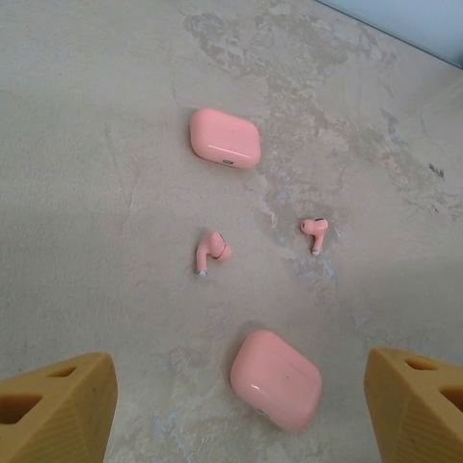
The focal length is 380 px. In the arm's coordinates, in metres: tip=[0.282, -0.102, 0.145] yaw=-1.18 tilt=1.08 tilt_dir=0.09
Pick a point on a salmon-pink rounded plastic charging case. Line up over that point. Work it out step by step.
Salmon-pink rounded plastic charging case: pixel (224, 139)
Going straight down, the gripper lands at: (112, 411)
Error right in the image ~ 0.046 m
Error up in the image ~ 0.191 m
Image right, in the arm's axes = (cos(yaw), sin(yaw)) = (cos(-1.18), sin(-1.18)) = (0.381, -0.925)
Image up, in the arm's axes = (-sin(yaw), cos(yaw)) = (0.925, 0.381)
Move = error right * image right + error up * image up = 0.046 * (0.381, -0.925) + 0.191 * (0.925, 0.381) = (0.194, 0.030) m
New position = tip + move = (0.282, -0.102) + (0.194, 0.030) = (0.476, -0.072) m
Length of the move = sqrt(0.194**2 + 0.030**2) = 0.196 m
Already lined up (within 0.02 m)? 0.196 >= 0.02, so no
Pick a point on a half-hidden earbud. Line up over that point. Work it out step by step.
Half-hidden earbud: pixel (213, 245)
Going straight down, the gripper lands at: (112, 411)
Error right in the image ~ 0.046 m
Error up in the image ~ 0.102 m
Image right, in the arm's axes = (cos(yaw), sin(yaw)) = (cos(-1.18), sin(-1.18)) = (0.381, -0.925)
Image up, in the arm's axes = (-sin(yaw), cos(yaw)) = (0.925, 0.381)
Move = error right * image right + error up * image up = 0.046 * (0.381, -0.925) + 0.102 * (0.925, 0.381) = (0.112, -0.004) m
New position = tip + move = (0.282, -0.102) + (0.112, -0.004) = (0.394, -0.106) m
Length of the move = sqrt(0.112**2 + (-0.004)**2) = 0.112 m
Already lined up (within 0.02 m)? 0.112 >= 0.02, so no
